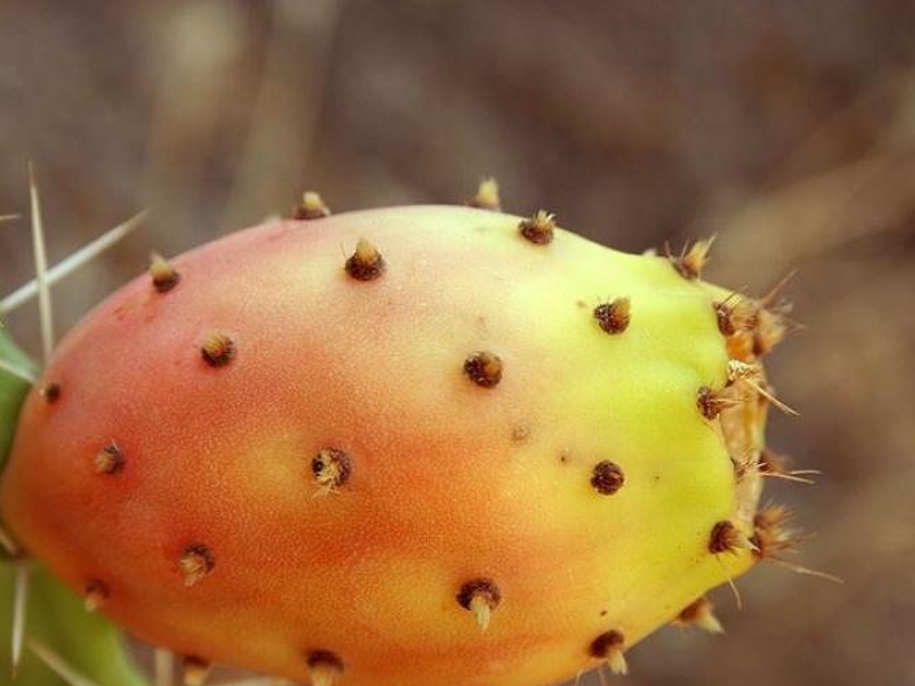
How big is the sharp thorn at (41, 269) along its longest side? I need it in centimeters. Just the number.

2.2

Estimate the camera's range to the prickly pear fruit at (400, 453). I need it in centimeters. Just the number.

17.7

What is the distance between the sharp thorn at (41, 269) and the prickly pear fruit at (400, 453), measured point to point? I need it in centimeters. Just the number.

6.3

